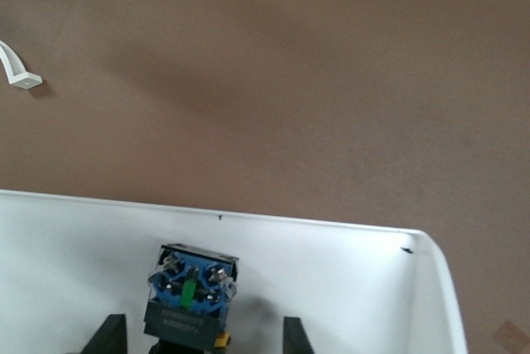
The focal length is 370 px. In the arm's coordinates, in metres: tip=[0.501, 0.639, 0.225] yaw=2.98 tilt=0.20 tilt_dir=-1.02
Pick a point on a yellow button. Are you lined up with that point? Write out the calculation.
Yellow button: pixel (186, 325)
Going straight down, the gripper lands at: (206, 331)
Offset right in the picture ~ -0.007 m
Offset up in the picture ~ 0.006 m
Picture right, in the arm's axes = (cos(yaw), sin(yaw)) = (cos(2.98), sin(2.98)) = (-0.987, 0.161)
Picture up, in the arm's axes = (-sin(yaw), cos(yaw)) = (-0.161, -0.987)
Move = offset right * picture right + offset up * picture up = -0.007 * (-0.987, 0.161) + 0.006 * (-0.161, -0.987) = (0.006, -0.007) m
Target = tip + move = (0.501, 0.639) + (0.006, -0.007) = (0.507, 0.632) m
Distance to move = sqrt(0.006**2 + (-0.007)**2) = 0.009 m
Lined up (within 0.02 m)? 0.009 < 0.02, so yes
